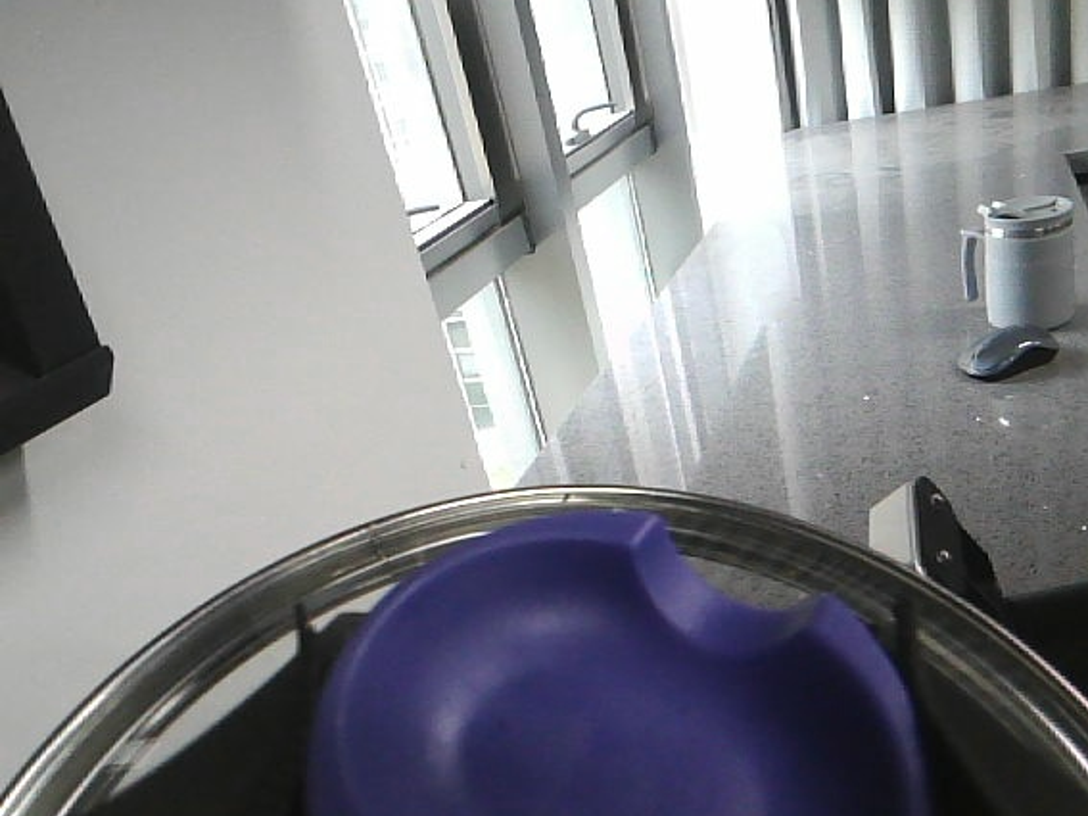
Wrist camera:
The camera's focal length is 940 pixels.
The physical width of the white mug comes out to 12 cm.
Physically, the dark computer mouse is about 9 cm in length.
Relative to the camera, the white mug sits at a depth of 99 cm.
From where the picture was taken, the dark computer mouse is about 97 cm away.
